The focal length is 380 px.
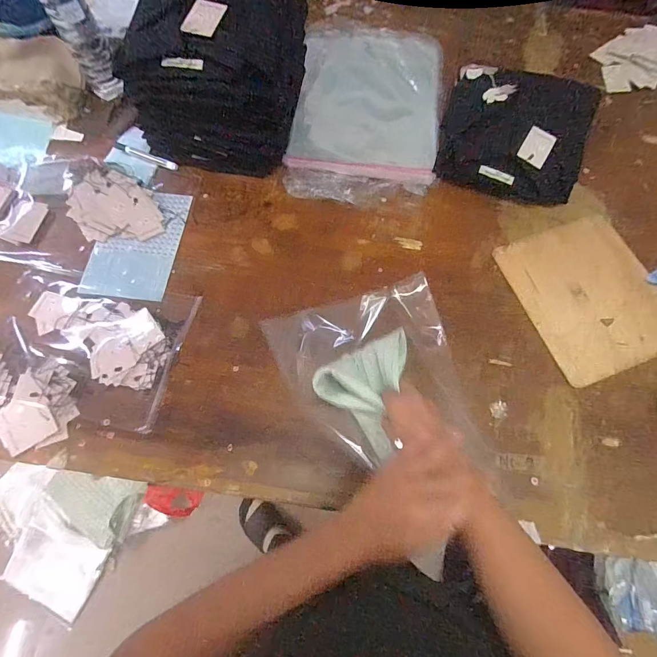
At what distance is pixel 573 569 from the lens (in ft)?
3.366

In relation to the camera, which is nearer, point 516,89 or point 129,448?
point 129,448

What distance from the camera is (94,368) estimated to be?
0.636 meters

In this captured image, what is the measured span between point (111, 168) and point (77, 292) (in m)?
0.261

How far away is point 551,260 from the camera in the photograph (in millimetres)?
704

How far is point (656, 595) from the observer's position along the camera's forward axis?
3.121 feet

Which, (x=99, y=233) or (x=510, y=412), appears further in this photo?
(x=99, y=233)

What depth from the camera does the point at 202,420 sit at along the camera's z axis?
0.622 metres

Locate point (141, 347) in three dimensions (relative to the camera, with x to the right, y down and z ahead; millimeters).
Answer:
(-315, 31, 641)

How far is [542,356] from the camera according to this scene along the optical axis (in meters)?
0.658

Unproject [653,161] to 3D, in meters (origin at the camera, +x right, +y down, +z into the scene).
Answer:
(0.667, -0.342, 0.779)

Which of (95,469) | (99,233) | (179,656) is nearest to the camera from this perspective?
(179,656)

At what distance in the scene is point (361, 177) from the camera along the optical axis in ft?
2.454

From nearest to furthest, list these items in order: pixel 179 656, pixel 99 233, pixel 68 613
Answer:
pixel 179 656
pixel 99 233
pixel 68 613

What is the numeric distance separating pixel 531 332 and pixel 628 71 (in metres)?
0.675

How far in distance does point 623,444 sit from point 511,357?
0.693ft

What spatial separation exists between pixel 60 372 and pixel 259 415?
1.122 ft

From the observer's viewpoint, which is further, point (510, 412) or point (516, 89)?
point (516, 89)

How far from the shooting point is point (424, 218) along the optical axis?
2.429 ft

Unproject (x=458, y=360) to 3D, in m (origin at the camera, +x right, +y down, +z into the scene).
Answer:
(0.222, 0.055, 0.648)

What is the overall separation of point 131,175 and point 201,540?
3.585 ft

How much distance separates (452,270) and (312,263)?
264 mm

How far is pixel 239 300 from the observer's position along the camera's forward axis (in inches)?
27.01
